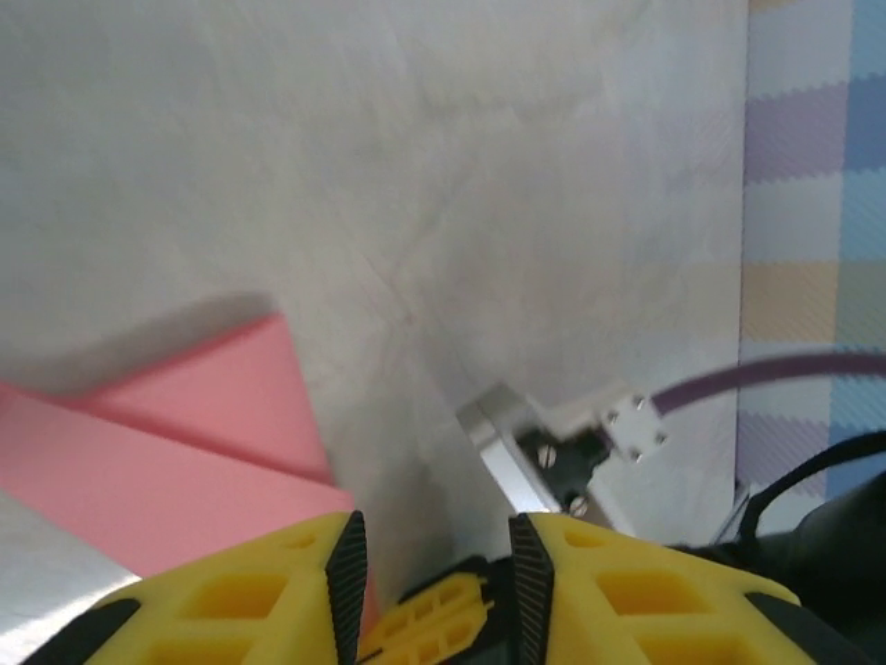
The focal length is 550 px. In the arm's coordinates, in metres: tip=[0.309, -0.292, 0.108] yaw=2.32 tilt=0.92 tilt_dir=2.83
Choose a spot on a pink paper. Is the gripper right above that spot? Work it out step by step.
Pink paper: at (229, 398)
Going straight down, the gripper lands at: (195, 450)
Error right in the picture ≈ 0.010 m
Error up in the picture ≈ 0.014 m
Picture right, in the arm's axes = (cos(yaw), sin(yaw)) = (cos(2.32), sin(2.32)) = (-0.681, 0.732)
Picture up, in the arm's axes = (-sin(yaw), cos(yaw)) = (-0.732, -0.681)
Move = error right × picture right + error up × picture up = 0.010 × (-0.681, 0.732) + 0.014 × (-0.732, -0.681) = (-0.017, -0.002) m
Target = tip + move = (0.309, -0.292) + (-0.017, -0.002) = (0.292, -0.294) m
Distance to move = √((-0.017)² + (-0.002)²) = 0.017 m
Lined up (within 0.02 m)? 0.017 < 0.02, so yes
